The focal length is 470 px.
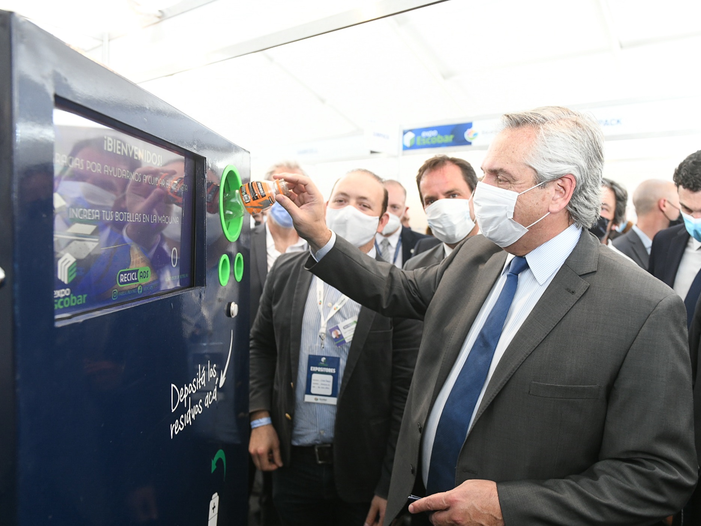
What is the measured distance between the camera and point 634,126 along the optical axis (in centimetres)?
382

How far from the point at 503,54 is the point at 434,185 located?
16.4 feet

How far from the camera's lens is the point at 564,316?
1.09 m

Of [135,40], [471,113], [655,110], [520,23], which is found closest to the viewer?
[135,40]

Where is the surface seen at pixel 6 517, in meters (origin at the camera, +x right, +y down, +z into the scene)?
(-0.41, 0.30, 0.55)

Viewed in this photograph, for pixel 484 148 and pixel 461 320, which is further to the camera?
pixel 484 148

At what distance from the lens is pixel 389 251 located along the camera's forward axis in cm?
407

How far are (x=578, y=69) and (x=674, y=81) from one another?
1.17 m

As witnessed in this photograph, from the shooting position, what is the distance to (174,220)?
912mm

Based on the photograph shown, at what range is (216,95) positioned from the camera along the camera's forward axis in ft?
23.1

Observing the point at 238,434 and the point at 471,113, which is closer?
the point at 238,434

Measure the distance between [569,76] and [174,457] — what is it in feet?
23.9

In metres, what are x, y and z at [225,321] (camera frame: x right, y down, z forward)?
(-0.30, 0.14, 1.12)

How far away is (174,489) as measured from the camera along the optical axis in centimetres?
91

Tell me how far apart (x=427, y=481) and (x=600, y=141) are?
3.37 ft

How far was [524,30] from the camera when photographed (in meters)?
5.70

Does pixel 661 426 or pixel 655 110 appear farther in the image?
pixel 655 110

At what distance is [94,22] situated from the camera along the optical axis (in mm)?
2584

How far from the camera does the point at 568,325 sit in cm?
108

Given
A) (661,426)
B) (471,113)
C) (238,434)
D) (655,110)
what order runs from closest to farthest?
1. (661,426)
2. (238,434)
3. (655,110)
4. (471,113)

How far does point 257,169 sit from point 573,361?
598 cm

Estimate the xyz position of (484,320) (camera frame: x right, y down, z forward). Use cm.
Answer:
(36, 16, 126)

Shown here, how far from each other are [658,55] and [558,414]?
6562 millimetres
